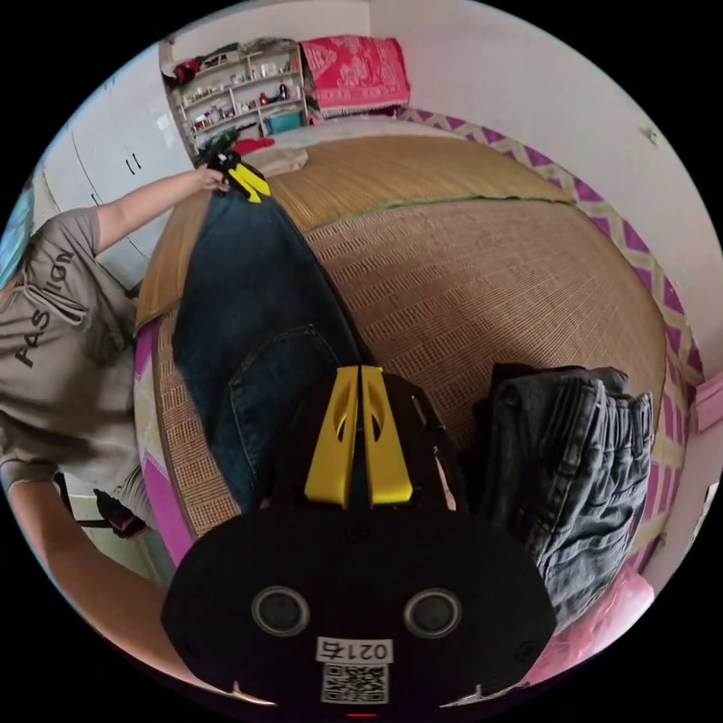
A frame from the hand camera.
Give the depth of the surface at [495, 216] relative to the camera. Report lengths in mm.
460
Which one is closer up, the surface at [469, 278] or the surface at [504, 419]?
surface at [504, 419]
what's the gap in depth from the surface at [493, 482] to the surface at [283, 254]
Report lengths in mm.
182
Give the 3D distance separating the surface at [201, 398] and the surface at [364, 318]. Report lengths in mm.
284
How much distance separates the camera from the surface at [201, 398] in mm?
271
